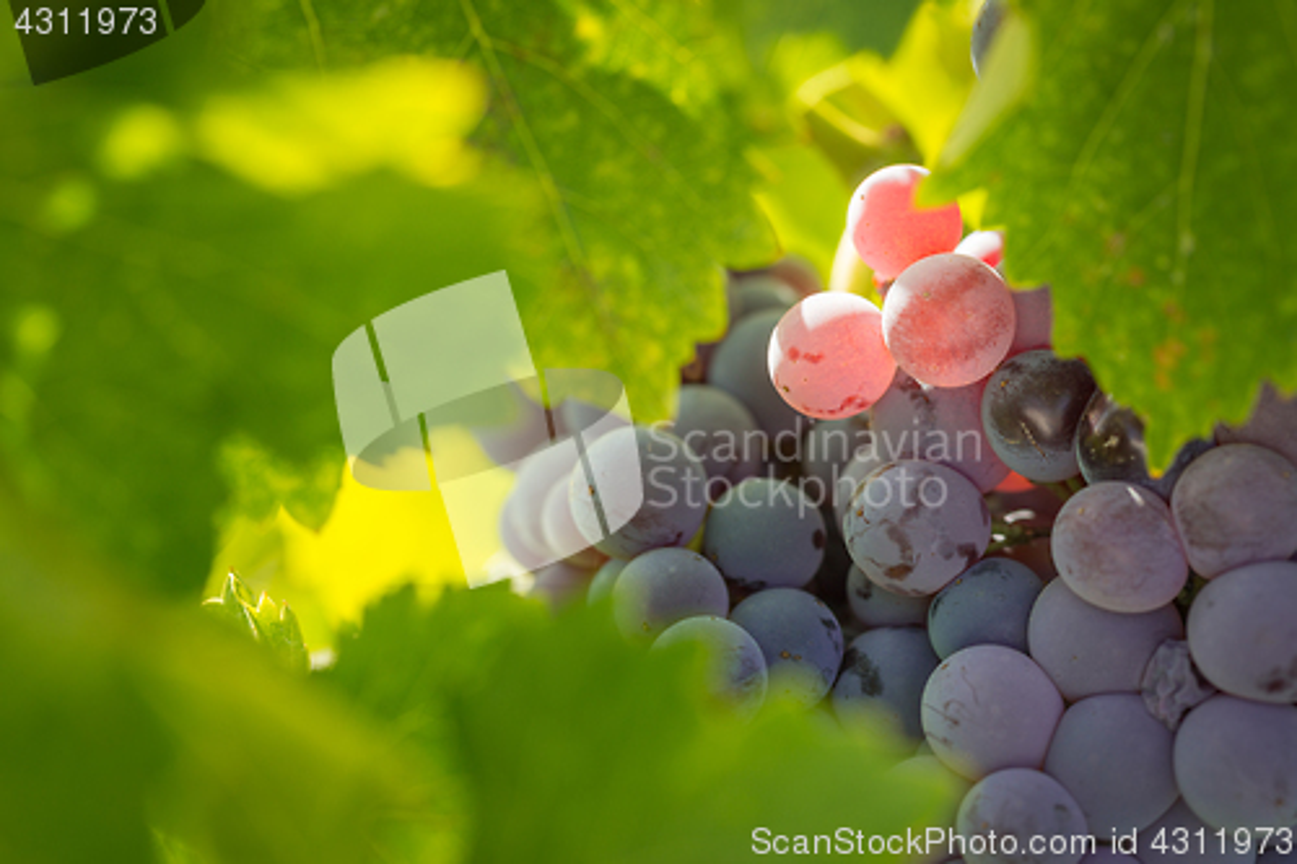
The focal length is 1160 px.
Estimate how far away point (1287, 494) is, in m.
0.102
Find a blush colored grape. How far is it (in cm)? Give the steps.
Position in the image: (948, 320)
Endpoints: (888, 343), (1012, 297)
Span in the image = sqrt((1012 - 888)^2 + (343 - 297)^2) = 132 px
Physical span ≈ 1.2 cm
Distance = focal length * physical span / span in the image = 1160 * 1.2 / 132 = 10.5 cm
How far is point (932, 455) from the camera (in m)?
0.120
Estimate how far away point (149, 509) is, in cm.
7.9
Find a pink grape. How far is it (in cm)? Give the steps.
Position in the image: (831, 356)
Endpoints: (826, 419), (836, 294)
Span in the image = sqrt((836 - 826)^2 + (419 - 294)^2) = 125 px
Physical span ≈ 1.2 cm
Distance = focal length * physical span / span in the image = 1160 * 1.2 / 125 = 11.1 cm
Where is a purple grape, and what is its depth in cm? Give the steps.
Position in the image: (1095, 642)
Endpoints: (1028, 636), (1181, 636)
Span in the image = 1181 - 1028 = 153 px
Physical span ≈ 1.5 cm
Distance = focal length * physical span / span in the image = 1160 * 1.5 / 153 = 11.4 cm
